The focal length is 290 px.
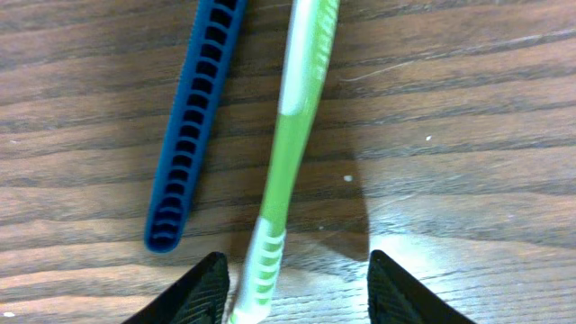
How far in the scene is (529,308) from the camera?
105 millimetres

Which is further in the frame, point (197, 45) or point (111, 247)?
point (111, 247)

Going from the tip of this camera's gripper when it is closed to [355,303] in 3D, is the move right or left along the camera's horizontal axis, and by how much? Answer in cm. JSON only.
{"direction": "right", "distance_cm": 2.5}

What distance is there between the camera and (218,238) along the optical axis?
0.100 meters

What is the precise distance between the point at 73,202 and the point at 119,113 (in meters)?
0.036

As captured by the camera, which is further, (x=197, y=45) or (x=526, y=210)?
(x=526, y=210)

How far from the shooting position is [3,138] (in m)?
0.093

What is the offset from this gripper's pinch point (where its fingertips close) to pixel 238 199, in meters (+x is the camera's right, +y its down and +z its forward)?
(-0.016, -0.022, 0.001)

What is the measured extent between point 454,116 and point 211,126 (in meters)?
0.074

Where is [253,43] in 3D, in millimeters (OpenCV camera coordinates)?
(-11, -35, 84)

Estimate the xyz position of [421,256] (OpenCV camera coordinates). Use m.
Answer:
(0.046, 0.033, 0.101)

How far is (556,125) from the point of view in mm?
89

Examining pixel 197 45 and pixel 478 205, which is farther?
pixel 478 205

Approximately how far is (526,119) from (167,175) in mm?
109

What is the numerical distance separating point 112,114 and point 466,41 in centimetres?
10.8

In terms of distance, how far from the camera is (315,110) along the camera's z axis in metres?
0.088

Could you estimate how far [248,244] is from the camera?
0.101m

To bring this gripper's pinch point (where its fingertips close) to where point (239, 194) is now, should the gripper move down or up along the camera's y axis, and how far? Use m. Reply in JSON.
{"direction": "up", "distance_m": 0.023}

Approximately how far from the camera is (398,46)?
0.275 feet

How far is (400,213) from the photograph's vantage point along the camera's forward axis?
97mm

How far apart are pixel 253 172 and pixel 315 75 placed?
3.6 cm

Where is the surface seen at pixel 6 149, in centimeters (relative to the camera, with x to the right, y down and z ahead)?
(-9.2, -0.4, 9.4)

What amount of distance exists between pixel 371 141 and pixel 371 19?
3.5 centimetres

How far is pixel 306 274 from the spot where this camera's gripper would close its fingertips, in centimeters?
1.2

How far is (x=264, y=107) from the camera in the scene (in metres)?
0.089
